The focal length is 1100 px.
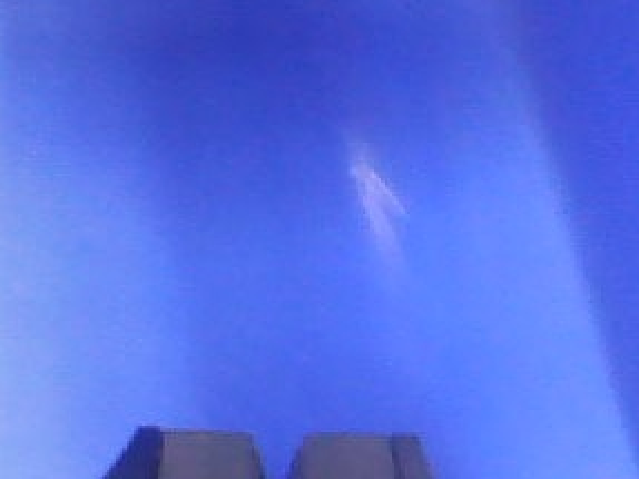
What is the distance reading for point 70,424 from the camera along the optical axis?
30.9cm

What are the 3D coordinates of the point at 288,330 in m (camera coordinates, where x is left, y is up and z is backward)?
(0.010, -0.028, -0.337)

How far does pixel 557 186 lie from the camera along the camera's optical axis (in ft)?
1.223

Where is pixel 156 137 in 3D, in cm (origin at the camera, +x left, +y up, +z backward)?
(5.4, 3.4, -36.4)

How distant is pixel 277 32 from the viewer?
39.3cm

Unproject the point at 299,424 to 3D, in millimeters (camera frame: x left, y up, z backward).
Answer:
(6, -55, -323)

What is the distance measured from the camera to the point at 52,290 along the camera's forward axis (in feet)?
1.079

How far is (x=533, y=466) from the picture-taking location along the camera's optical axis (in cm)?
32.9

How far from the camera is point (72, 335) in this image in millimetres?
323

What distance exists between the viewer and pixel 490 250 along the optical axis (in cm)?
36.3

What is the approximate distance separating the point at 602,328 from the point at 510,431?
4.5 cm

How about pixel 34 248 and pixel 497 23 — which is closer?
pixel 34 248

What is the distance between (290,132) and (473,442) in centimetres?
11.9

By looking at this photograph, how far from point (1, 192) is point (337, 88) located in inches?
4.78

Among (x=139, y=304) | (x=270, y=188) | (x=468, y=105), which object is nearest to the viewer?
(x=139, y=304)

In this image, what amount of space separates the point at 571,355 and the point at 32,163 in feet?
0.596

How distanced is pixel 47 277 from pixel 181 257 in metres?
0.042

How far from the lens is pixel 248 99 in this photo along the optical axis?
0.377 m

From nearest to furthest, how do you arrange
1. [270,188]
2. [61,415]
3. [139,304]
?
1. [61,415]
2. [139,304]
3. [270,188]

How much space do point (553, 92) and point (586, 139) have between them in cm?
2.6

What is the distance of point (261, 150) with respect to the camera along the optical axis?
0.368 meters
